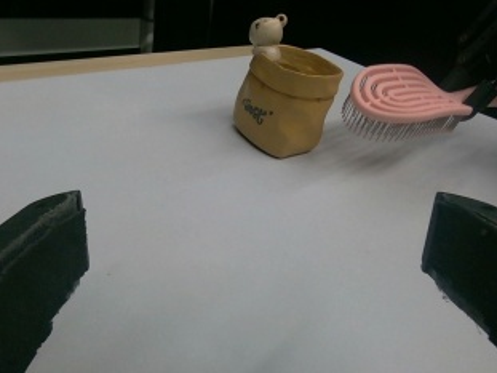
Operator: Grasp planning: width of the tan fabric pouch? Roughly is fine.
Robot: Something like 8 centimeters.
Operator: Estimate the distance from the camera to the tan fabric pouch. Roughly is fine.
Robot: Around 27 centimeters.
